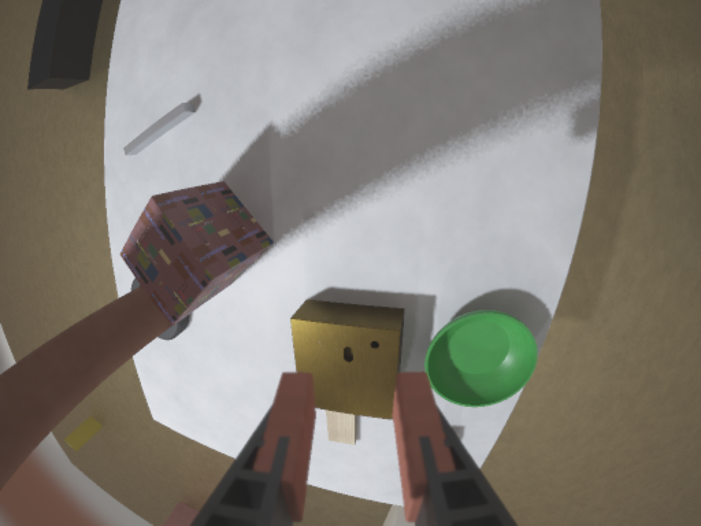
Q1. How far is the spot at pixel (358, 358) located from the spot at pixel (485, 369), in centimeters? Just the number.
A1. 13

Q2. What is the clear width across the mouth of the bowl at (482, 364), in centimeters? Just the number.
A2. 10

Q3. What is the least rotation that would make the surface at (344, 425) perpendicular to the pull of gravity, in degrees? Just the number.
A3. 0

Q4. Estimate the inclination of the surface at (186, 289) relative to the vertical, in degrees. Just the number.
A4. 90

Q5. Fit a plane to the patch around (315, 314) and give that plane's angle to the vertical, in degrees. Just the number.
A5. 1

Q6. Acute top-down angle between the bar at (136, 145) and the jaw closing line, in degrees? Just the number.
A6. 18

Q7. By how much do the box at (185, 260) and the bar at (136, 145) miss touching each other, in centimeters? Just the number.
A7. 8

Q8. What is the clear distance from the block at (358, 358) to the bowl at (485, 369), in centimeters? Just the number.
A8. 2

